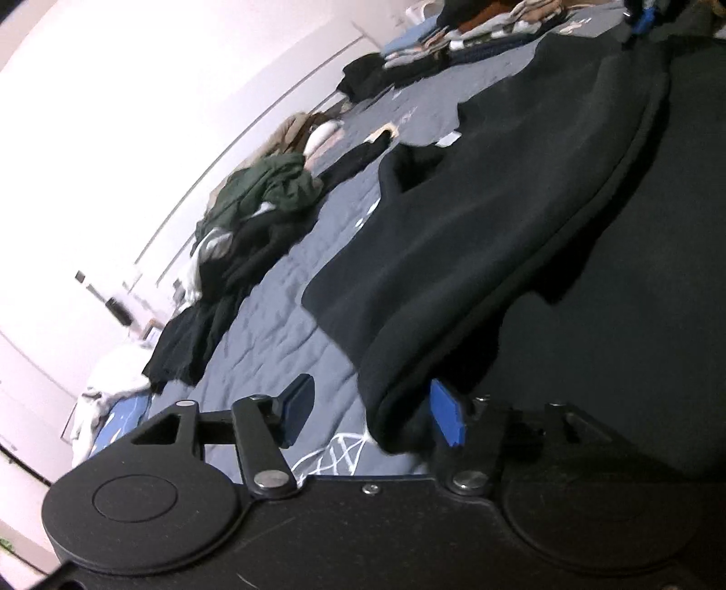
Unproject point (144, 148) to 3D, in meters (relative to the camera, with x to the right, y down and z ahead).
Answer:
(-1.113, -0.739, 1.260)

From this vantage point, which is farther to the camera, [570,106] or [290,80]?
[290,80]

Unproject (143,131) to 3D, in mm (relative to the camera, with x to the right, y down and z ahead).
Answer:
(-1126, -824, 1228)

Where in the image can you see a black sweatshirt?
(499,204)

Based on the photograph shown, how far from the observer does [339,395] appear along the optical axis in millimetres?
248

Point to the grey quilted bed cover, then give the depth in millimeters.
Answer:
[282,336], 377 millimeters

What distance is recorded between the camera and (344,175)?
677 millimetres

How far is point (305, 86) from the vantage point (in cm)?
139.8

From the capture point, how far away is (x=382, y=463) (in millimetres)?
181

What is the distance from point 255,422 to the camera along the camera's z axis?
85 mm

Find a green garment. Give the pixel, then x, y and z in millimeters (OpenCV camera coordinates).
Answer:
(272, 191), at (-192, -207, 608)

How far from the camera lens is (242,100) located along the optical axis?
4.379 ft

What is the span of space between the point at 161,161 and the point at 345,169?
120.7cm

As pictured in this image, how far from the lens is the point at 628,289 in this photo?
13.3cm

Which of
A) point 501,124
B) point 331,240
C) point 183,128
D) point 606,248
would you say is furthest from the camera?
point 183,128

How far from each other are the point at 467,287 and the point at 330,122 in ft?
4.419

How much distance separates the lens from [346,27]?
135.7 centimetres

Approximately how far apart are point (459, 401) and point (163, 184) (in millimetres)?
1721

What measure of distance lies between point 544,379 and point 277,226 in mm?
546

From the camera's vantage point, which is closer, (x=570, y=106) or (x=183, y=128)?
(x=570, y=106)
